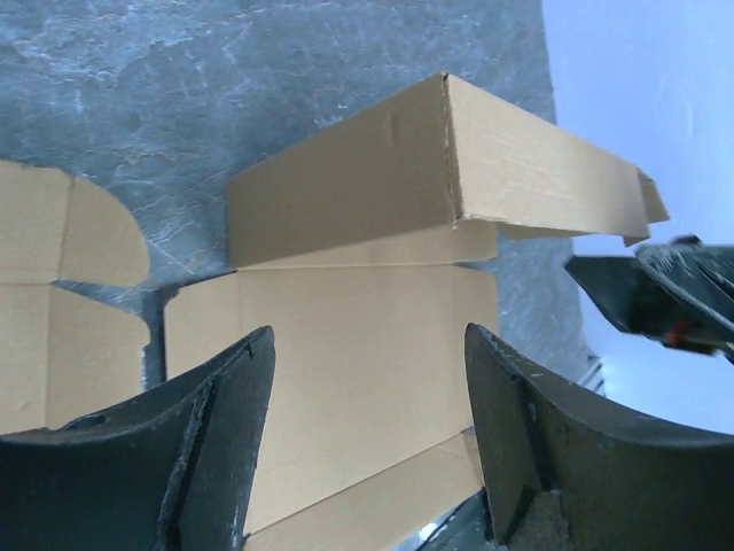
<question>Is a small leftward camera yaw a good way to centre the cardboard at (72,349)?</question>
<answer>yes</answer>
<question>Pushing the cardboard at (72,349) from its left side in the image, would it travel toward the edge or the middle of the photo?</question>
<answer>the middle</answer>
